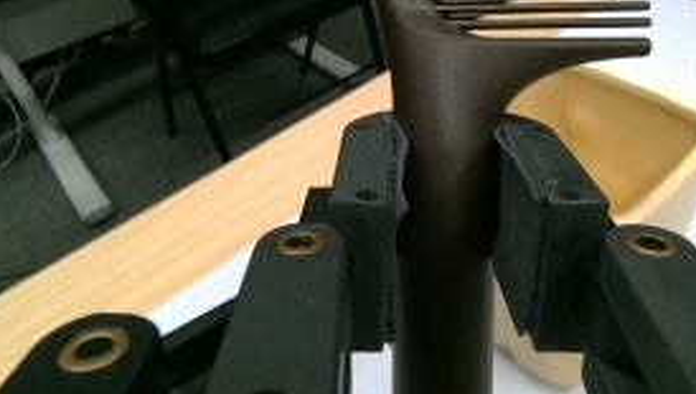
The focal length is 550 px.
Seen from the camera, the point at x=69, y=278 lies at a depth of 14.0 inches.
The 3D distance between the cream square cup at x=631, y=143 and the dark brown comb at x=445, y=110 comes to 6.6 inches.
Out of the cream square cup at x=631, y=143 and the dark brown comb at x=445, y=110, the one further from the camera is the cream square cup.
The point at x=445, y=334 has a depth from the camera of 3.8 inches.
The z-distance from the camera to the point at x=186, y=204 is 15.3 inches.
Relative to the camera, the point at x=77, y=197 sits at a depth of 53.5 inches.
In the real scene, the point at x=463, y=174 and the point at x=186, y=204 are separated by 12.7 inches, point to point.
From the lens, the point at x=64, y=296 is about 13.7 inches away.
